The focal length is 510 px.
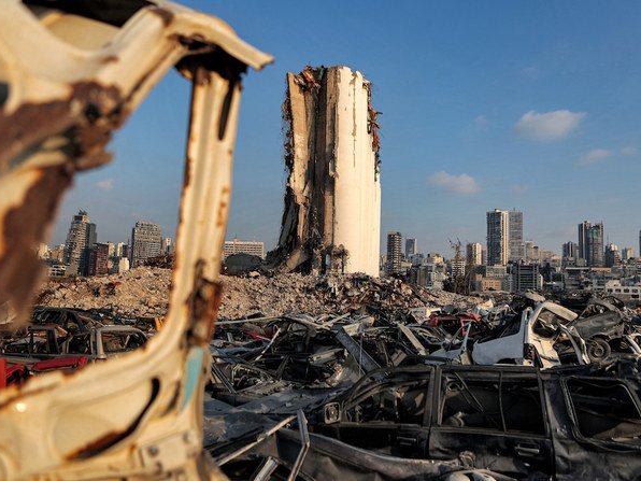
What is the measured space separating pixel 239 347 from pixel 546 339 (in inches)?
238

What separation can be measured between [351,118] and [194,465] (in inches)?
1386

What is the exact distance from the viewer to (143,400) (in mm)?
1601

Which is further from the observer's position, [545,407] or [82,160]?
[545,407]

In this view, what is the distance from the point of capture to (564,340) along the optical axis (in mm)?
8773

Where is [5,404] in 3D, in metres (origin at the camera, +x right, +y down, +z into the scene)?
(-0.82, 0.43, 1.32)

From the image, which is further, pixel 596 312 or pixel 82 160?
pixel 596 312

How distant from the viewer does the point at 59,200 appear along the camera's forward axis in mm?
1303

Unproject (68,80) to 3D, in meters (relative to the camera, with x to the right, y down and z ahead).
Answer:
(-0.64, -0.41, 1.29)

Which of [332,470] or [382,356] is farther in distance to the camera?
[382,356]

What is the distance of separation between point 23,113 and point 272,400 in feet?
19.0

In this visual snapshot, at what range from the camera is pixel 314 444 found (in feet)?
12.6

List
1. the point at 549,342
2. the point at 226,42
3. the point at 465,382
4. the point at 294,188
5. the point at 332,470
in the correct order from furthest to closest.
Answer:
the point at 294,188, the point at 549,342, the point at 465,382, the point at 332,470, the point at 226,42

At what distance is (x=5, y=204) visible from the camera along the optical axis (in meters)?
1.21

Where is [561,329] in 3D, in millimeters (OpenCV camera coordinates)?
(3974, 1470, 8513)

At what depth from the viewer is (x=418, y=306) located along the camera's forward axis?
26.7 meters

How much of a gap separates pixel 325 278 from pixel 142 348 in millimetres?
28405

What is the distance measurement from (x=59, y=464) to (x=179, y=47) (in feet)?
4.18

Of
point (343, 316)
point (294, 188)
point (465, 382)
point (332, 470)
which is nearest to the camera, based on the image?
point (332, 470)

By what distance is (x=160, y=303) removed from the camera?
83.9 ft

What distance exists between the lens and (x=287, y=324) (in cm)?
1049

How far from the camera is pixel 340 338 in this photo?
8.60 m

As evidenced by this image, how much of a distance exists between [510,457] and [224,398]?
390 centimetres
